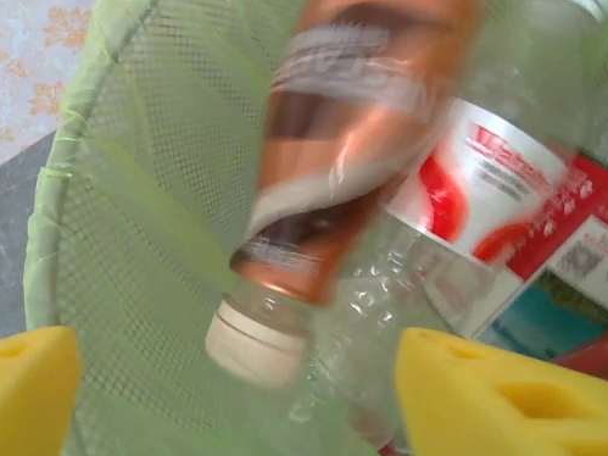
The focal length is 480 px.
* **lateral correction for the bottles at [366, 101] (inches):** right by 1.5
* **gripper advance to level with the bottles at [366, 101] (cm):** 7.2
